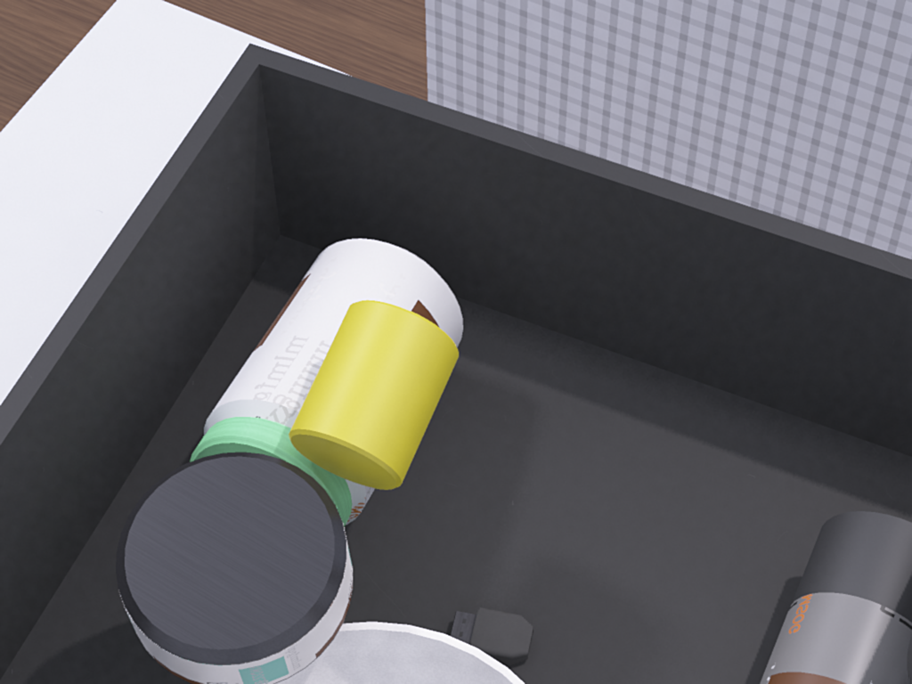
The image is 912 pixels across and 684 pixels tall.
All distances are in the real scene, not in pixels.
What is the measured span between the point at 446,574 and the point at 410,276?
0.127 meters

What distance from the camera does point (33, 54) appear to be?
2060 millimetres

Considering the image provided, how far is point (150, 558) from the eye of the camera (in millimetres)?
743

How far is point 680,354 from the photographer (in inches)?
35.59

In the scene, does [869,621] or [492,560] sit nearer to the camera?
[869,621]

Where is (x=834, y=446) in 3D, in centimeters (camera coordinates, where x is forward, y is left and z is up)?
(89.4, -16.6, -4.6)

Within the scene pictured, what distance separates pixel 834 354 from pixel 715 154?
614 millimetres

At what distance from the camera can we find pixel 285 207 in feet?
3.103

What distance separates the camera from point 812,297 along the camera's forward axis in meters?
0.835

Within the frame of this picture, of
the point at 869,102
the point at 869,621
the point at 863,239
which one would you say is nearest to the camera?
the point at 869,621

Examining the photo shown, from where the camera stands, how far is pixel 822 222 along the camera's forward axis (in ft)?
4.765

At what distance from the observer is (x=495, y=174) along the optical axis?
860 millimetres

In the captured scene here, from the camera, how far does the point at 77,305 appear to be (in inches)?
31.33

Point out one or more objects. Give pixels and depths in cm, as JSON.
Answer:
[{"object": "cylinder", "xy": [374, 394], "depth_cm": 76.1}]

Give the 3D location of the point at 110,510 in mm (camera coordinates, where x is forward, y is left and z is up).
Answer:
(877, 149, -73)

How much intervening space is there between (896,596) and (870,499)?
0.099 m

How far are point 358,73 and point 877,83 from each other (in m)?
0.814

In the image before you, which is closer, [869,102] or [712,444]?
[712,444]
